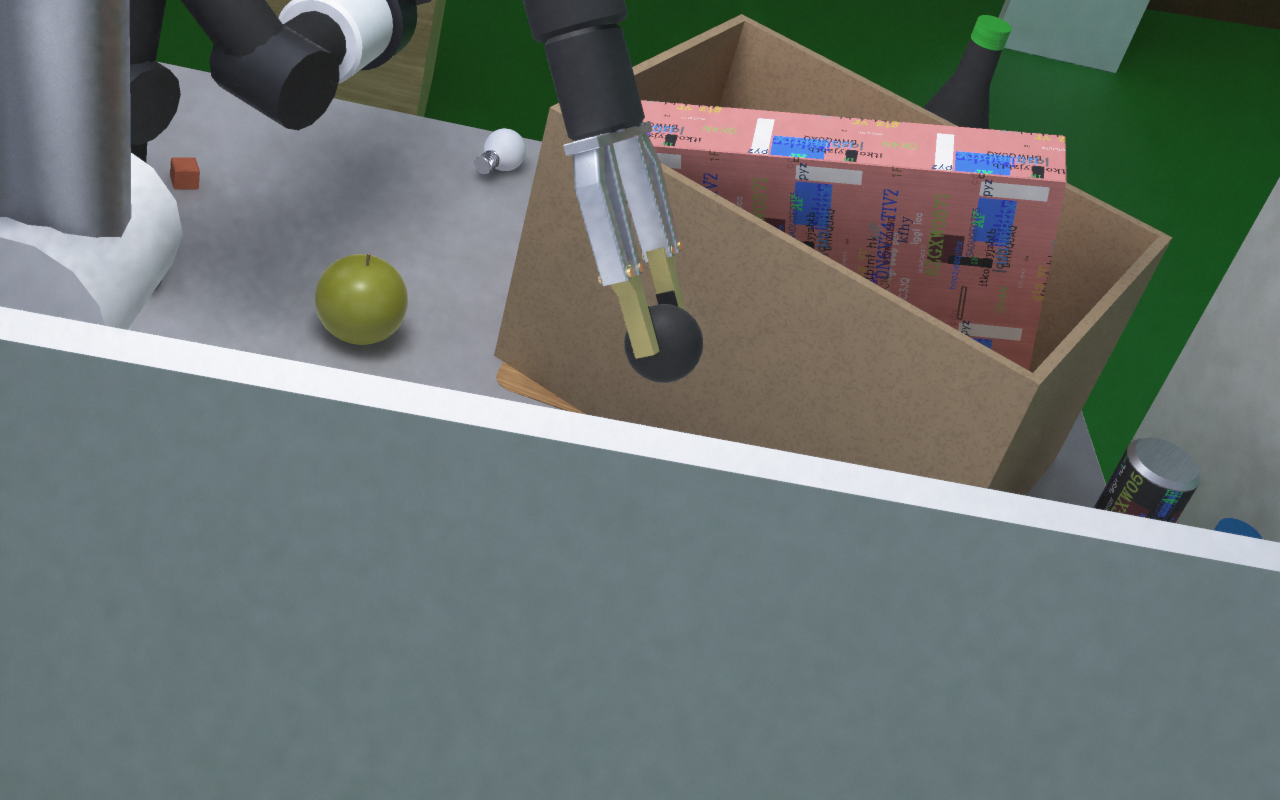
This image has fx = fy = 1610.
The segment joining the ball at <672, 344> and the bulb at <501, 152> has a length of 0.61 metres.
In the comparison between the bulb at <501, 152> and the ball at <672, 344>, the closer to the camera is the ball.
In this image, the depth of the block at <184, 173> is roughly 1.30 metres.
